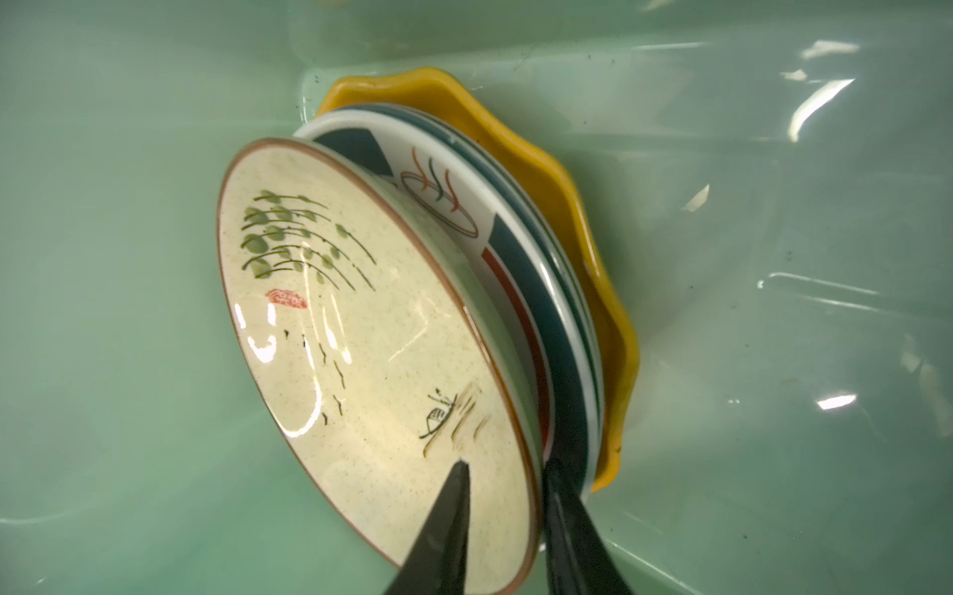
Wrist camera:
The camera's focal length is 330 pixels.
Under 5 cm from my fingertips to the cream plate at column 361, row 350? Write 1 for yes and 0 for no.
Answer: 0
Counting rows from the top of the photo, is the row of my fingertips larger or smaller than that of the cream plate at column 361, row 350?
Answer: larger
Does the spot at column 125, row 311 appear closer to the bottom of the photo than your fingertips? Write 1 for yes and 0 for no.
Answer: 0
